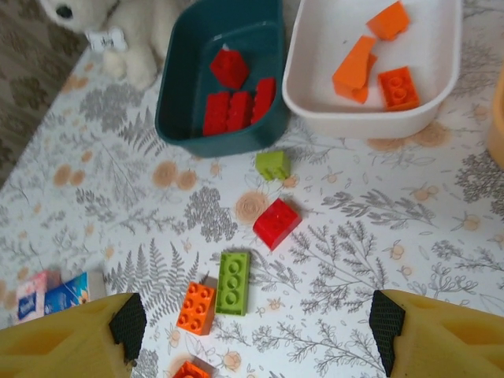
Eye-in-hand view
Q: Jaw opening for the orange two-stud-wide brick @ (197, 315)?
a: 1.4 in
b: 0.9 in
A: a
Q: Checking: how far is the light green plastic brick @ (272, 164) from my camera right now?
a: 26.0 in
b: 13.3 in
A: b
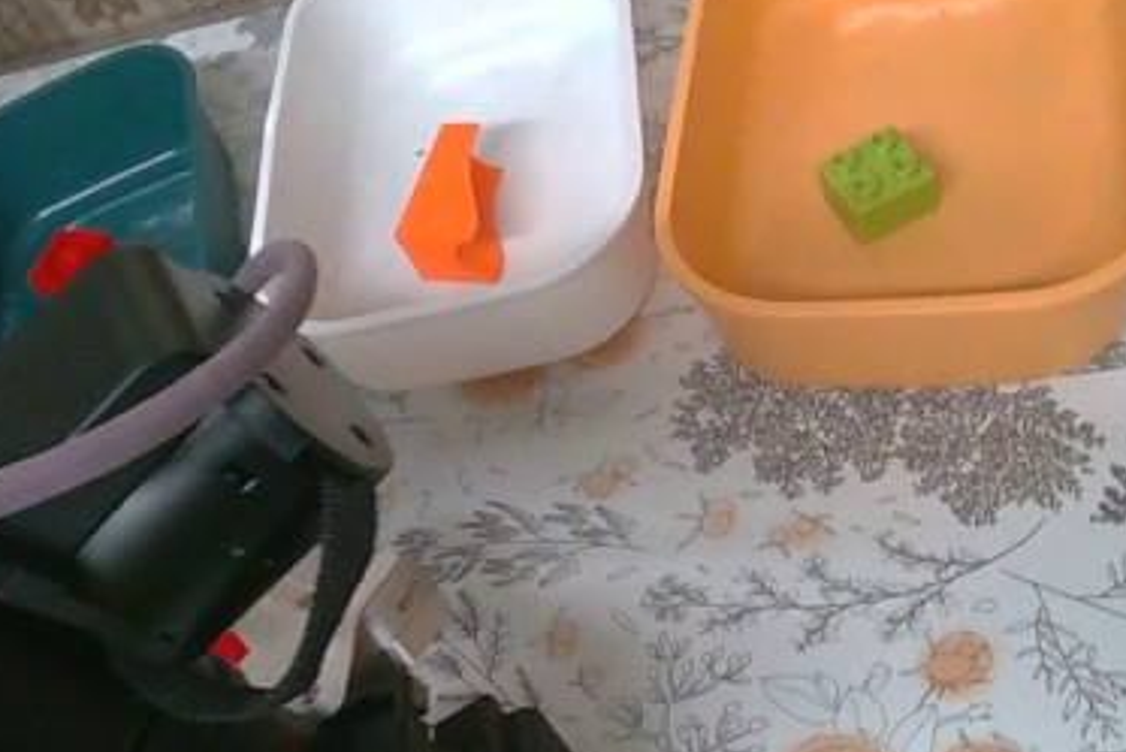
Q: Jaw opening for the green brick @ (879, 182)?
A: 1.4 in.
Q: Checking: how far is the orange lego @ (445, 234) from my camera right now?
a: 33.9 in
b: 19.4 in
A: b
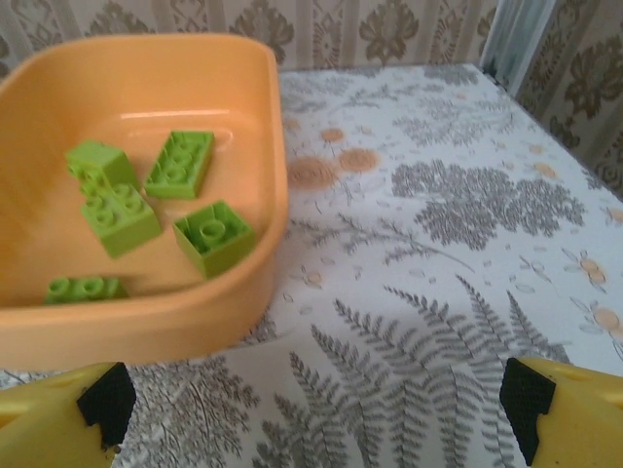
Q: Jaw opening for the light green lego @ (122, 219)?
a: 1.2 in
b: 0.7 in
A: a
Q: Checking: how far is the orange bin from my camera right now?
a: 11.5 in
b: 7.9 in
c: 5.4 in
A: a
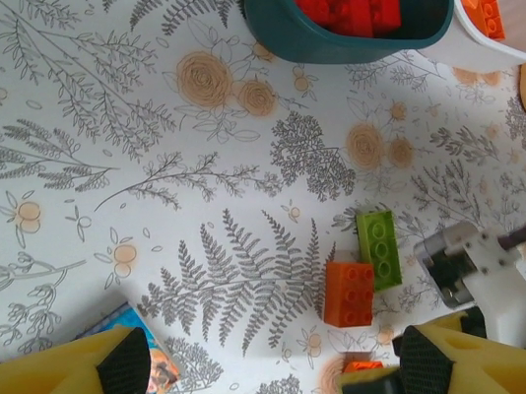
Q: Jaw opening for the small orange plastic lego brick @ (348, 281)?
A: 1.4 in.
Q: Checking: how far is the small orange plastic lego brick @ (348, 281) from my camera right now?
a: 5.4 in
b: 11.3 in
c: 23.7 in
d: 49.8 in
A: b
